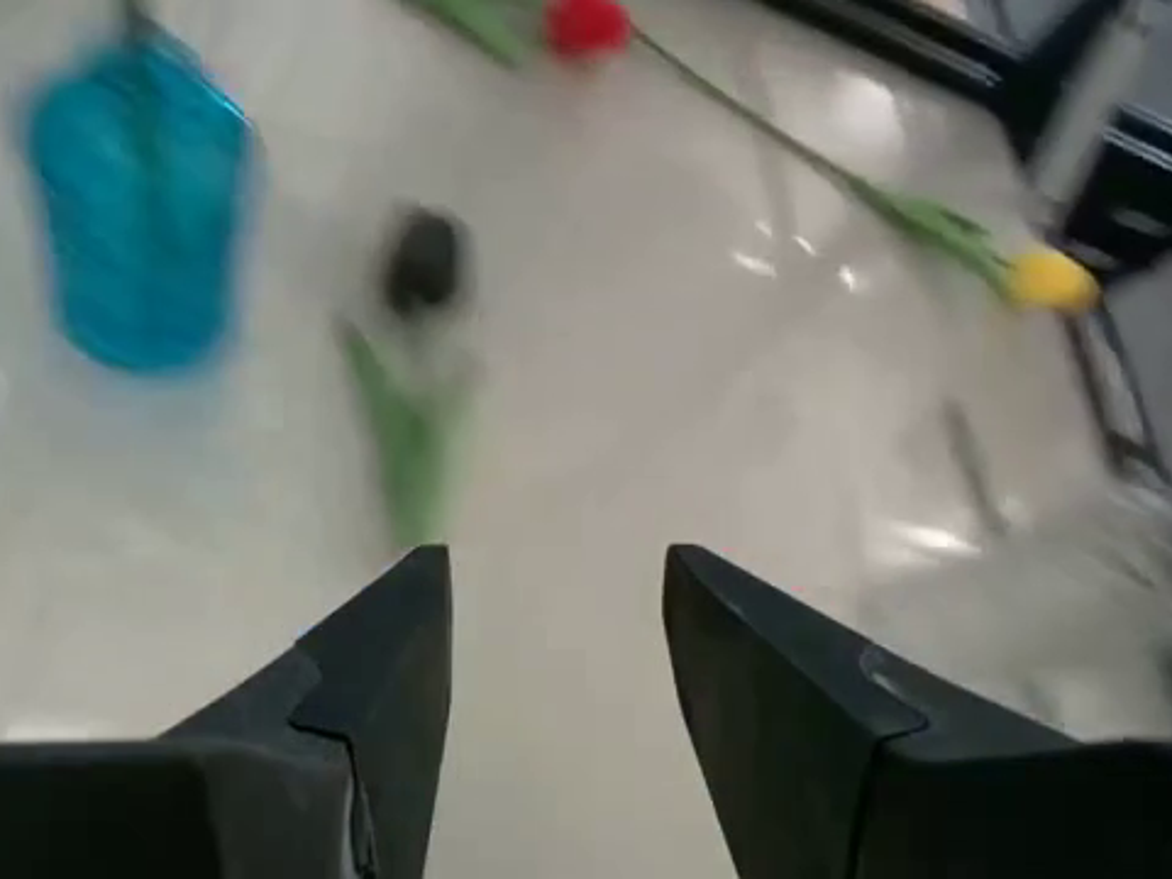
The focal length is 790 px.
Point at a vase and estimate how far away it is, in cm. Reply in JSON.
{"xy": [142, 218], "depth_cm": 22.3}
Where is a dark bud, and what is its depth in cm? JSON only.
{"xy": [421, 257], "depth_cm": 31.3}
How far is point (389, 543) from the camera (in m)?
0.29
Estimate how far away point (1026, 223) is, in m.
0.56
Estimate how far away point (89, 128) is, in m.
0.20
